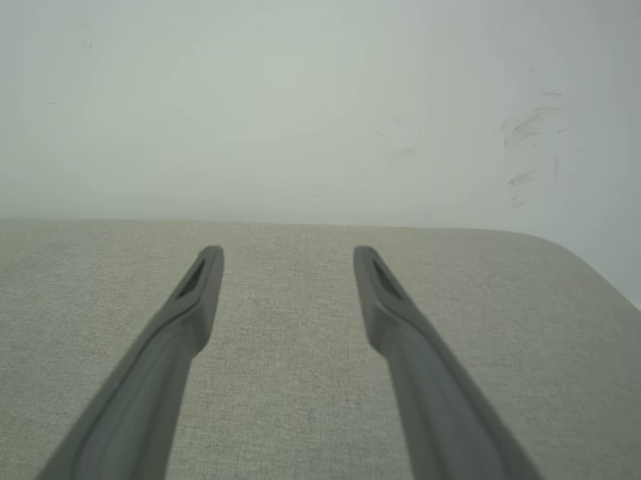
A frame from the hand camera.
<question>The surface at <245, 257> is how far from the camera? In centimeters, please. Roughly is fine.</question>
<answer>39 cm or so.</answer>
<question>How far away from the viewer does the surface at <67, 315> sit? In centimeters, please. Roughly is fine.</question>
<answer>Roughly 29 cm from the viewpoint.</answer>
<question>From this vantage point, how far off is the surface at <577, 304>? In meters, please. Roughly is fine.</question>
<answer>Close to 0.36 m.</answer>
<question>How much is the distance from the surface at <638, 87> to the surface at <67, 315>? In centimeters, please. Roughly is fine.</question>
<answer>Roughly 84 cm in a straight line.</answer>
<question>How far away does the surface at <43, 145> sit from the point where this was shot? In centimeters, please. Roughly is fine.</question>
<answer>57 cm.</answer>
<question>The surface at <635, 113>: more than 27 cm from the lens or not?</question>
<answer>Yes</answer>
